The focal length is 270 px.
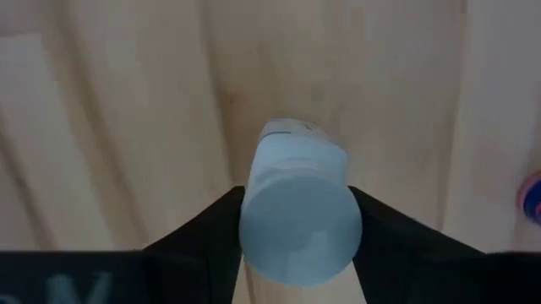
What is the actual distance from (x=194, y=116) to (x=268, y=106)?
4.5 centimetres

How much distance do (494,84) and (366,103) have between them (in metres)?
0.075

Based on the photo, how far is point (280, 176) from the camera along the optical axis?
3.24 inches

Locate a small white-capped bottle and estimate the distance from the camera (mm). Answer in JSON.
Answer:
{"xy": [301, 214], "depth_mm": 81}

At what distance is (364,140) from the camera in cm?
17.0

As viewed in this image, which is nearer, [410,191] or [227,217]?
[227,217]

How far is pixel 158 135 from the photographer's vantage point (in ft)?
0.562

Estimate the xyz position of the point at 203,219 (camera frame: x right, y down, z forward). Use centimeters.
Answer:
(-1.9, 1.8, 7.5)

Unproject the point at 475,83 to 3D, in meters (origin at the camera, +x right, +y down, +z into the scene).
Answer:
(0.119, -0.042, 0.158)

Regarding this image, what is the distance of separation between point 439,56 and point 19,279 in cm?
18.8

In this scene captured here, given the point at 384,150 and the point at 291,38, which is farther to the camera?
the point at 384,150

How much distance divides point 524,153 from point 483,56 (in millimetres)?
71

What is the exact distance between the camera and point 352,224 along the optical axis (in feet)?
0.269

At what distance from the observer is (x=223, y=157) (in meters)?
0.175

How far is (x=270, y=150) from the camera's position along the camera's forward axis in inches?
4.04

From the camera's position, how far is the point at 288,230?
0.082 m

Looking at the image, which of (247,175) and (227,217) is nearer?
(227,217)

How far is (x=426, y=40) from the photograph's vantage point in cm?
15.1
